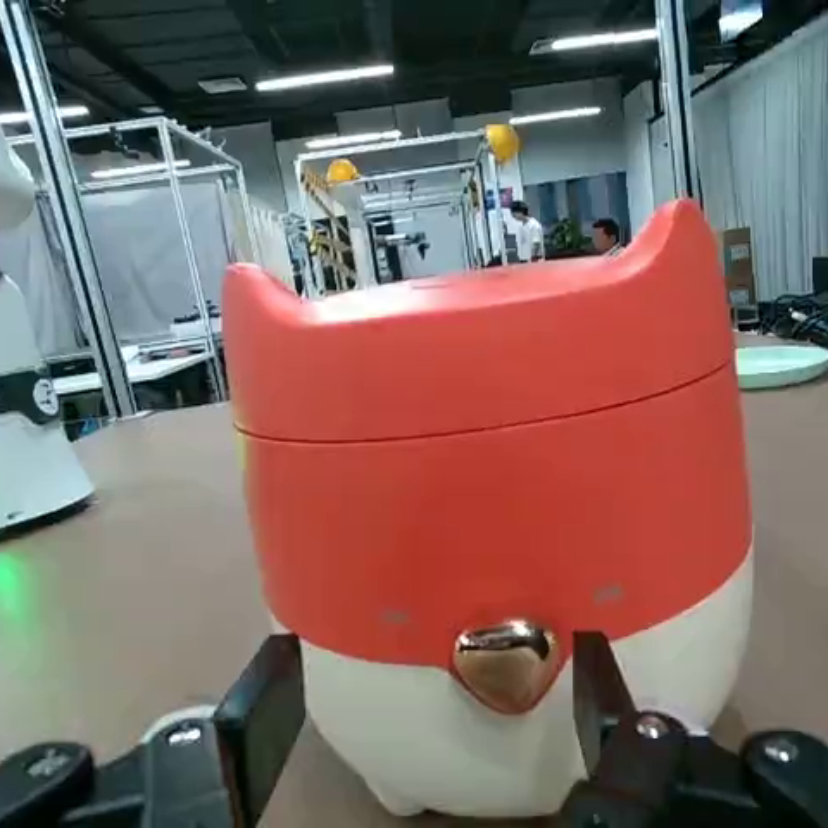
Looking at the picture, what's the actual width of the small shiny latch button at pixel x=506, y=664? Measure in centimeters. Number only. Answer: 2.7
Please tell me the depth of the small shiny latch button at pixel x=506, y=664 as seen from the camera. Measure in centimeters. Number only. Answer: 16.5
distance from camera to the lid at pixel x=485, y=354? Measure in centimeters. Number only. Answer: 15.5
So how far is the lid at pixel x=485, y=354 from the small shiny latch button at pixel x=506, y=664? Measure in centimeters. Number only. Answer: 7.7
